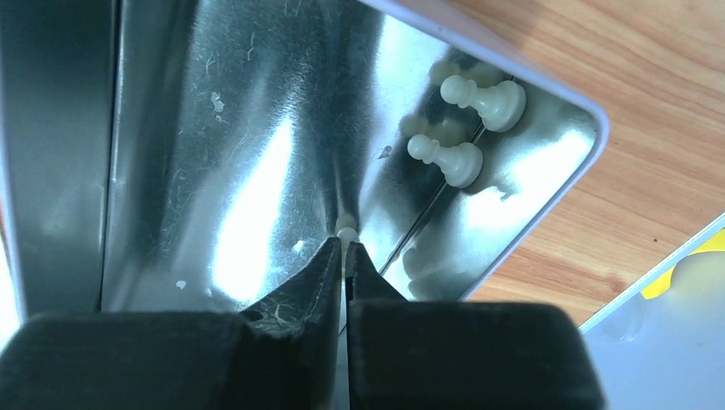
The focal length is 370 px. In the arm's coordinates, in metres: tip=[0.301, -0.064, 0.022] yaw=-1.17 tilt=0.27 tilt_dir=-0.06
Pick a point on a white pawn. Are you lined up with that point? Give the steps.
White pawn: pixel (459, 160)
Spot straight below the gripper: (342, 232)
Error right in the image ≈ 0.041 m
Error up in the image ≈ 0.039 m
Image right, in the arm's axes = (cos(yaw), sin(yaw)) = (cos(-1.17), sin(-1.17)) = (0.390, -0.921)
Image up, in the arm's axes = (-sin(yaw), cos(yaw)) = (0.921, 0.390)
Move = error right × image right + error up × image up = 0.041 × (0.390, -0.921) + 0.039 × (0.921, 0.390) = (0.052, -0.023) m
Goal = tip + move = (0.301, -0.064) + (0.052, -0.023) = (0.353, -0.087) m
Length of the move = √(0.052² + (-0.023)²) = 0.057 m
Lined up (within 0.02 m)? 0.057 ≥ 0.02, so no
